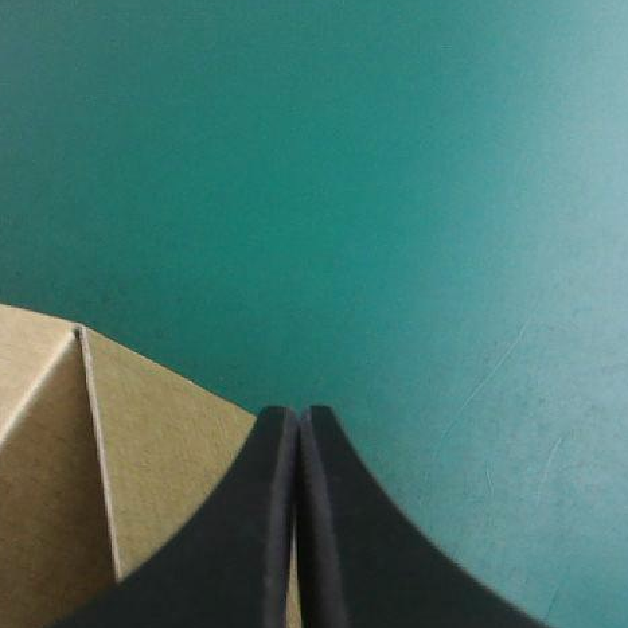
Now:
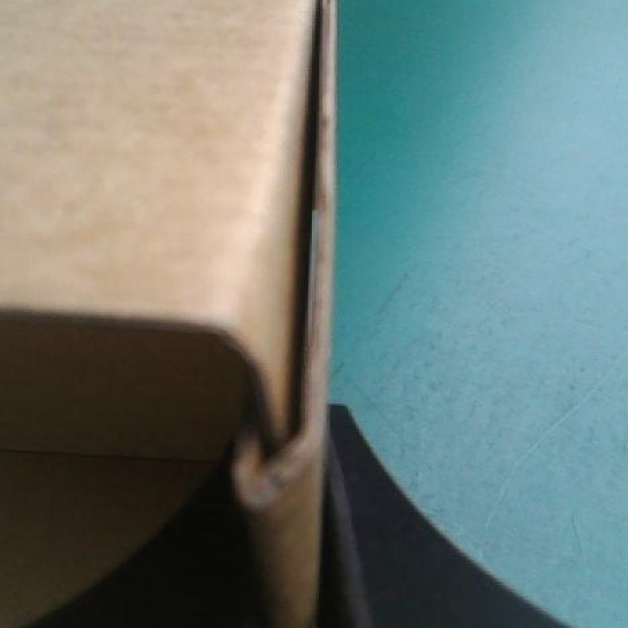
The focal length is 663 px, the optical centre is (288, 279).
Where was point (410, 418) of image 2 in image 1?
[371, 408]
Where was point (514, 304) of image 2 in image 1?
[446, 292]
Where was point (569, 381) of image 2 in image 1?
[486, 353]
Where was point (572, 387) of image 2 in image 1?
[488, 359]
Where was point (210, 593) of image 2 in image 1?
on the gripper
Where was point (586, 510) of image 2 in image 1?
[495, 458]
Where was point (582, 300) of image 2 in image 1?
[500, 276]
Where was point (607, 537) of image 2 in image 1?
[509, 476]
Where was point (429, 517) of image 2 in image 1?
[386, 480]
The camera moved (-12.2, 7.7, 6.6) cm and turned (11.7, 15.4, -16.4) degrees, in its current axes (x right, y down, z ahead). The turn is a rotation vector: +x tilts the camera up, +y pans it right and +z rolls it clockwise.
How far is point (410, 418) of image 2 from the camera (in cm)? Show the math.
In image 1: (371, 408)
Lens distortion: small
Corrected for the turn = (371, 408) rotated by (-11.7, -15.4, 16.4) degrees = (129, 551)
Shift in x = 129 - 410 = -281 px
Pixels from centre = 129 - 288 = -159 px
Depth = (focal length × move right - pixels from centre × move ahead) / shift = (663 × (-12.2) - (-159) × 6.6) / (-281) = (-8088.6 - (-1049.4)) / (-281) = -7039.2 / (-281) = 25.1 cm
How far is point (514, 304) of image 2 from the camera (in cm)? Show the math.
In image 1: (446, 292)
Lens distortion: small
Corrected for the turn = (446, 292) rotated by (-11.7, -15.4, 16.4) degrees = (239, 446)
Shift in x = 239 - 514 = -275 px
Pixels from centre = 239 - 288 = -49 px
Depth = (focal length × move right - pixels from centre × move ahead) / shift = (663 × (-12.2) - (-49) × 6.6) / (-275) = (-8088.6 - (-323.4)) / (-275) = -7765.2 / (-275) = 28.2 cm
